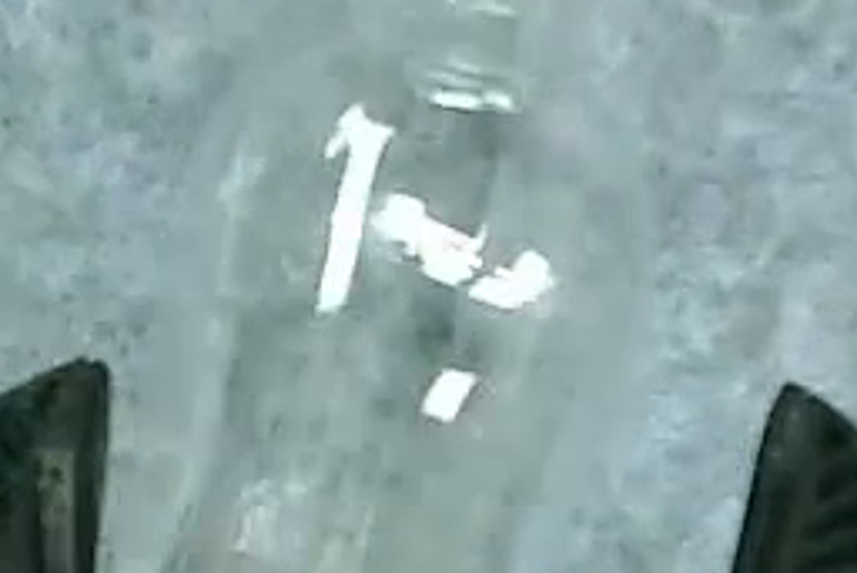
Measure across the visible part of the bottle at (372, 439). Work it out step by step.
Real size ≈ 5.0 cm
Endpoints: (145, 366), (559, 500)
Apparent size = sqrt((559 - 145)^2 + (500 - 366)^2) = 435 px
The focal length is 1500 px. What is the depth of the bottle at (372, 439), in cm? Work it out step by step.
Depth = focal length * real size / apparent size = 1500 * 5.0 / 435 = 17.2 cm
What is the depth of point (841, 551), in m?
0.10
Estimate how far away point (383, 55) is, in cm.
14.8
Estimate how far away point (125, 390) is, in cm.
16.8
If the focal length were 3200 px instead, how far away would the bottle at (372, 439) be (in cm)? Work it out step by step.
Depth = focal length * real size / apparent size = 3200 * 5.0 / 435 = 36.8 cm
